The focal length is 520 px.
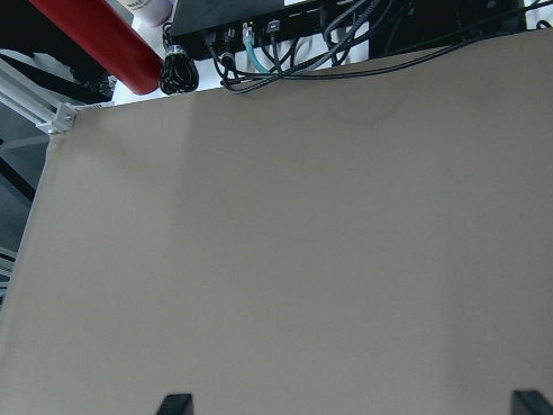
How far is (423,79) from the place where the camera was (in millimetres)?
591

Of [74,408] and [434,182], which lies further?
[74,408]

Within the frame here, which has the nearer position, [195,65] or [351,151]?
[351,151]

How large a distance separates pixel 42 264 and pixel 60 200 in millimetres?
98

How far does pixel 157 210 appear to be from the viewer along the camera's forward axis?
67.9 centimetres

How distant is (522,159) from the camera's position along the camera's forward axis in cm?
49.4

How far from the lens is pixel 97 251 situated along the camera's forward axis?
27.30 inches

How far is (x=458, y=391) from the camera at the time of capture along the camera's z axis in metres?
0.430

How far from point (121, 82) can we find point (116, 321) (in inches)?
15.21

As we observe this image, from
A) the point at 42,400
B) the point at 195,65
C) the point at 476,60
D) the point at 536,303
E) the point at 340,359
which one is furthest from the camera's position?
the point at 195,65

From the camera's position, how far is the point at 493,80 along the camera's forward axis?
0.550 metres

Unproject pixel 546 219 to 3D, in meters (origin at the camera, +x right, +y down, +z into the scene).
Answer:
(0.243, 0.011, 0.457)

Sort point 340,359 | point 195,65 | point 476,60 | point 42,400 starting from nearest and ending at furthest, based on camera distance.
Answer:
point 340,359 < point 476,60 < point 42,400 < point 195,65

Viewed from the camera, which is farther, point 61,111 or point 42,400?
point 61,111

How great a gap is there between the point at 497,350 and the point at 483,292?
2.01 inches

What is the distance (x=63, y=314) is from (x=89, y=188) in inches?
7.17

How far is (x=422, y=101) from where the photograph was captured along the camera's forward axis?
22.71 inches

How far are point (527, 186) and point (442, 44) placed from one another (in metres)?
0.221

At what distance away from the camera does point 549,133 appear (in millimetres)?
494

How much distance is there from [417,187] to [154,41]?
0.549 m

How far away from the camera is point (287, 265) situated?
560 millimetres

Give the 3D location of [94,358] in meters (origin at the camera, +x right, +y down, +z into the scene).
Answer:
(-0.209, 0.174, 0.617)

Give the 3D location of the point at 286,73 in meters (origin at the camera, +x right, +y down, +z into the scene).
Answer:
(0.012, -0.167, 0.655)
